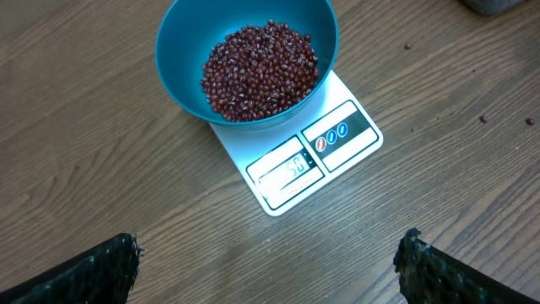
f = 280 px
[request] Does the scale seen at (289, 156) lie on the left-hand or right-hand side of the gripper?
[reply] right
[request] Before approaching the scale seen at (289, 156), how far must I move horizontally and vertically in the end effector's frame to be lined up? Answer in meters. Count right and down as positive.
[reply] [0.021, 0.063]
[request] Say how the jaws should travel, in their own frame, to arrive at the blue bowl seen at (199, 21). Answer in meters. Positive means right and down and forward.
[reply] [-0.077, -0.070, 0.254]
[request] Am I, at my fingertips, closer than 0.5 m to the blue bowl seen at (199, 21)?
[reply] Yes
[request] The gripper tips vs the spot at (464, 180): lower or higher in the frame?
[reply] Lower
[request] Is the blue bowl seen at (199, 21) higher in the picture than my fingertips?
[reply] Yes
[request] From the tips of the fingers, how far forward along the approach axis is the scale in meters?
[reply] 0.196
